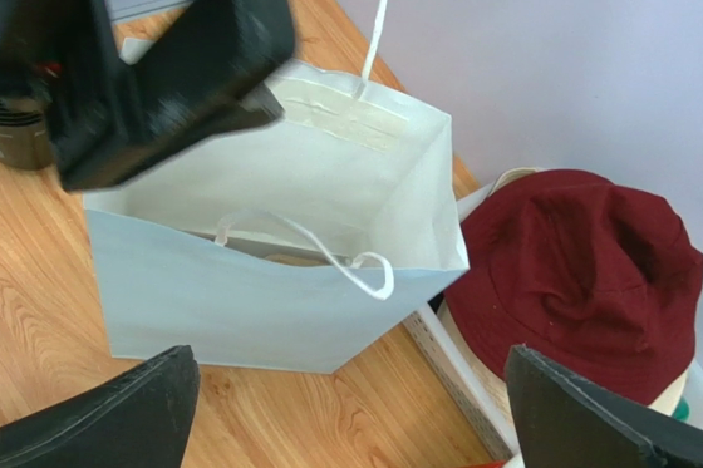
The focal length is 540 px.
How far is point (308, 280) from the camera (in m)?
0.323
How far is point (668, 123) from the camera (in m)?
0.508
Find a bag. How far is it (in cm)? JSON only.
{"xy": [320, 190], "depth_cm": 45.4}
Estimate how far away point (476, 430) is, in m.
0.568
